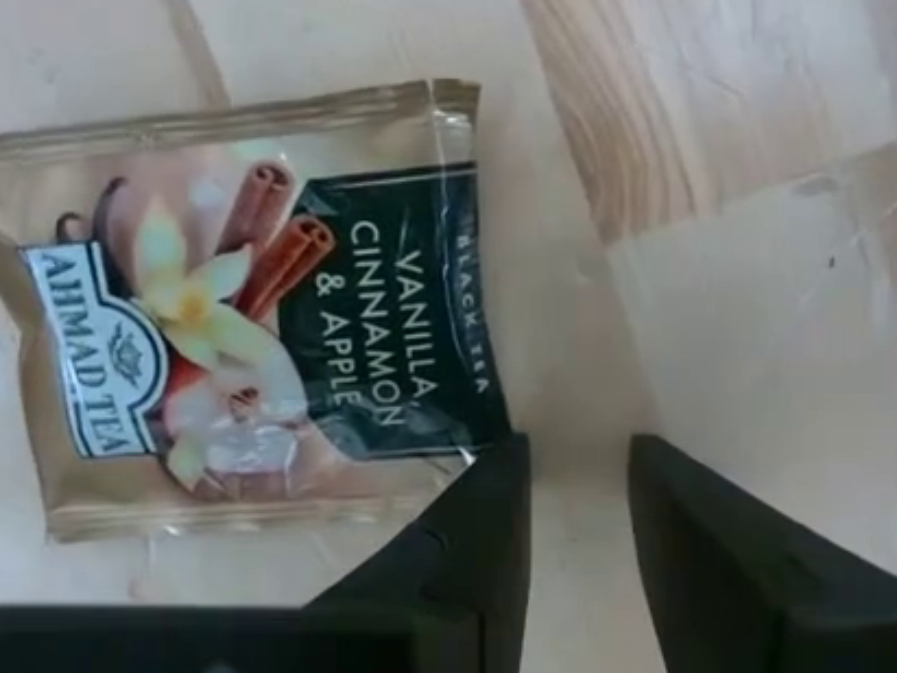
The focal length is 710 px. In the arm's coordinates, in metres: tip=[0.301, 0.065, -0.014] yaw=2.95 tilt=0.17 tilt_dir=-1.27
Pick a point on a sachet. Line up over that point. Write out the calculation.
Sachet: pixel (228, 333)
Going straight down, the gripper lands at: (583, 456)
Error right in the picture ~ -0.052 m
Error up in the picture ~ 0.020 m
Picture right, in the arm's axes = (cos(yaw), sin(yaw)) = (cos(2.95), sin(2.95)) = (-0.982, 0.190)
Picture up, in the arm's axes = (-sin(yaw), cos(yaw)) = (-0.190, -0.982)
Move = error right * picture right + error up * picture up = -0.052 * (-0.982, 0.190) + 0.020 * (-0.190, -0.982) = (0.047, -0.030) m
Goal = tip + move = (0.301, 0.065) + (0.047, -0.030) = (0.348, 0.035) m
Length of the move = sqrt(0.047**2 + (-0.030)**2) = 0.056 m
Lined up before the move (within 0.02 m)? 0.056 >= 0.02, so no
